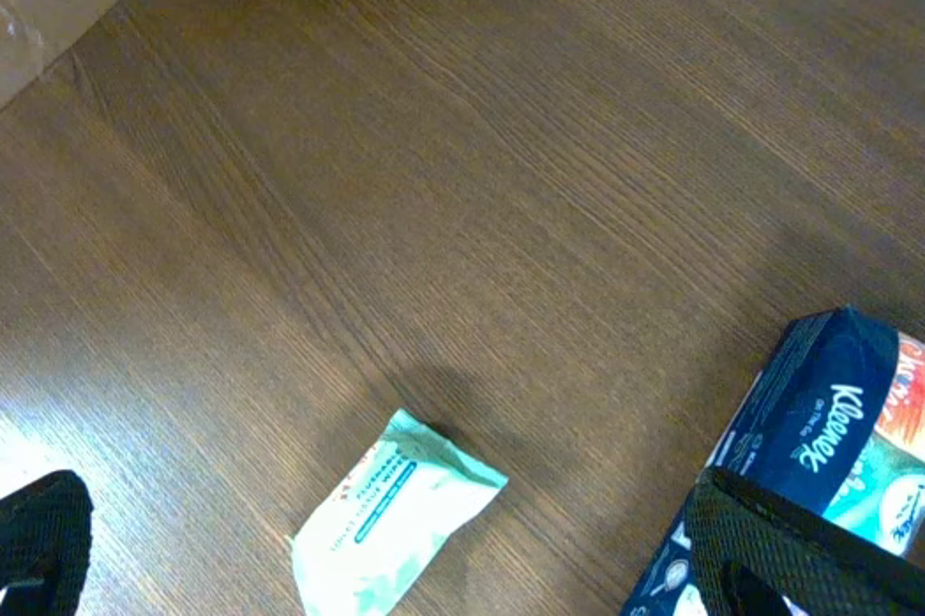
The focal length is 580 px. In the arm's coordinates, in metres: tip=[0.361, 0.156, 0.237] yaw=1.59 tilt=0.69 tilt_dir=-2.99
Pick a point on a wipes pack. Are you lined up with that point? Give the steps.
Wipes pack: at (415, 489)
Going straight down, the gripper lands at: (451, 455)
Gap right in the image: about -0.018 m
Gap up in the image: about -0.017 m
Image right, in the arm's axes = (cos(yaw), sin(yaw)) = (cos(1.59), sin(1.59)) = (-0.019, 1.000)
Image up, in the arm's axes = (-sin(yaw), cos(yaw)) = (-1.000, -0.019)
Move = gap right * image right + gap up * image up = -0.018 * (-0.019, 1.000) + (-0.017) * (-1.000, -0.019) = (0.017, -0.018) m
Goal = tip + move = (0.361, 0.156) + (0.017, -0.018) = (0.378, 0.138) m
Length of the move = sqrt(0.017^2 + (-0.018)^2) = 0.025 m
Lined up (within 0.02 m)? 0.025 >= 0.02, so no
